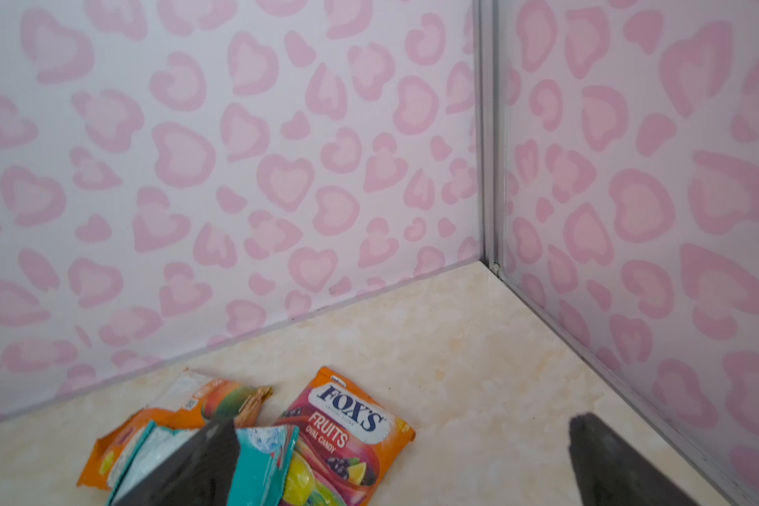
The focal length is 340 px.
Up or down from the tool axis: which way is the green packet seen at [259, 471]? down
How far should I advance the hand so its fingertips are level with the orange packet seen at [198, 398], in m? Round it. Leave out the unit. 0.20
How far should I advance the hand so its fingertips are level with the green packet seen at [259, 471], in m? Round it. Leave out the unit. 0.11
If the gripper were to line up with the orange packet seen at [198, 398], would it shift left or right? left
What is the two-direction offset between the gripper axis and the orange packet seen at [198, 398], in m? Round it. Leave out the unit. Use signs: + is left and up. (+0.22, -0.22)
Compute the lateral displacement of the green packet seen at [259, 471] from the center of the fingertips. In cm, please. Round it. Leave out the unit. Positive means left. +12
